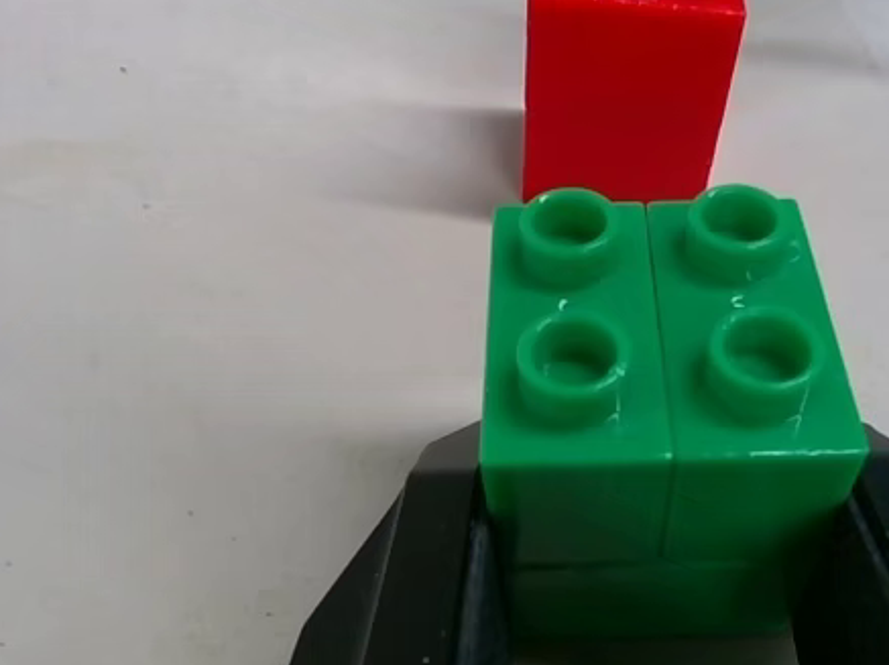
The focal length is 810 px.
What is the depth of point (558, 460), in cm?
6.9
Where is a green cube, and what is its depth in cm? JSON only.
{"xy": [574, 405], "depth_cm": 6.8}
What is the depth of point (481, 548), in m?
0.071
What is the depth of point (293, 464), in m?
0.098
